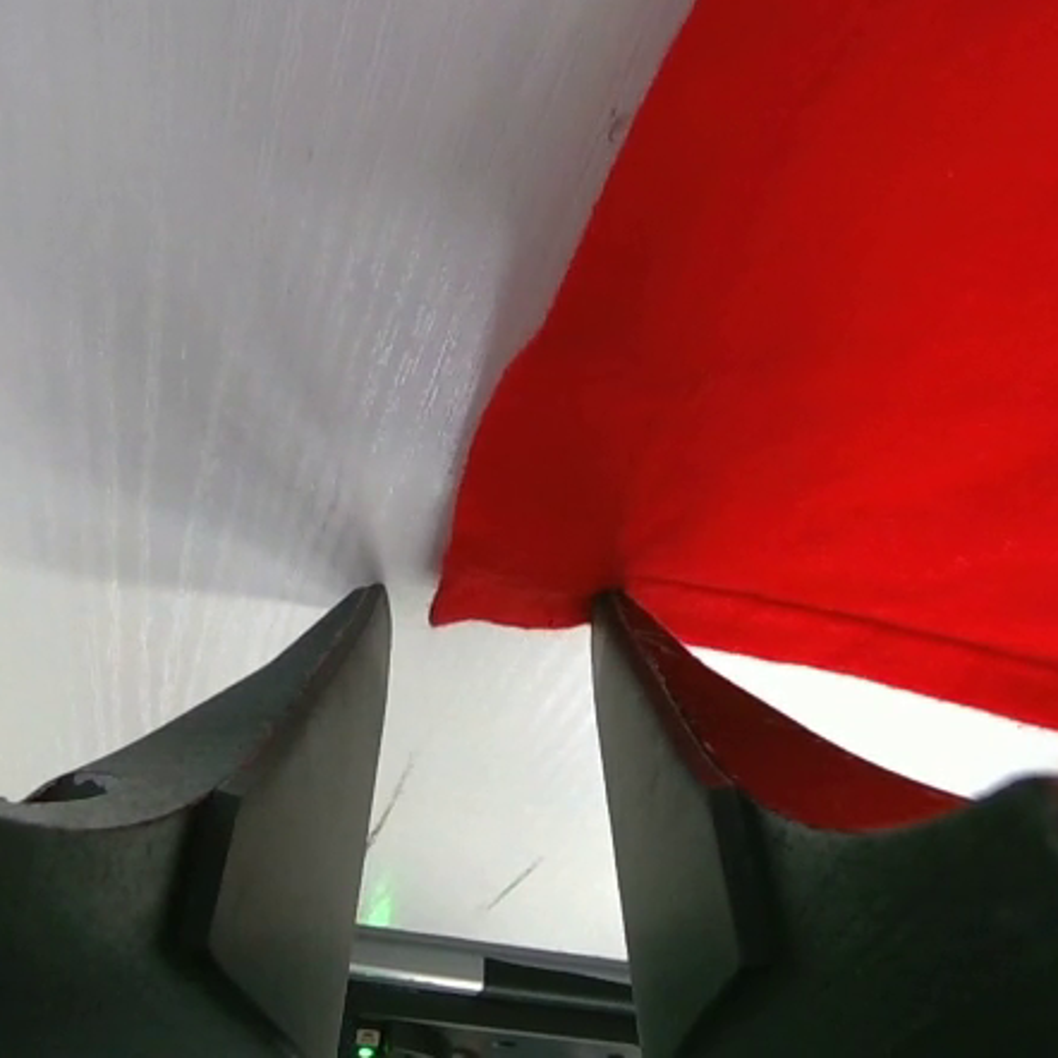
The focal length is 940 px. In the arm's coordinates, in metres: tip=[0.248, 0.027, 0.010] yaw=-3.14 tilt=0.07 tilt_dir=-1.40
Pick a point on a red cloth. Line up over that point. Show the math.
Red cloth: pixel (882, 388)
Where the gripper would land: (485, 606)
Error right in the image ≈ 0.048 m
Error up in the image ≈ 0.047 m
Image right, in the arm's axes = (cos(yaw), sin(yaw)) = (cos(-3.14), sin(-3.14)) = (-1.000, -0.002)
Image up, in the arm's axes = (-sin(yaw), cos(yaw)) = (0.002, -1.000)
Move = error right × image right + error up × image up = 0.048 × (-1.000, -0.002) + 0.047 × (0.002, -1.000) = (-0.048, -0.047) m
Goal = tip + move = (0.248, 0.027) + (-0.048, -0.047) = (0.200, -0.020) m
Length of the move = √((-0.048)² + (-0.047)²) = 0.067 m
Already lined up (within 0.02 m)? 0.067 ≥ 0.02, so no
